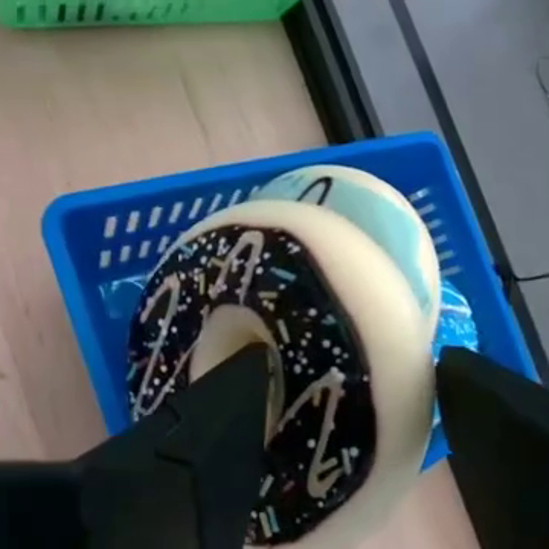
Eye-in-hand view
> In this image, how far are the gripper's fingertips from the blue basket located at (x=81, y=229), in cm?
8.9 cm
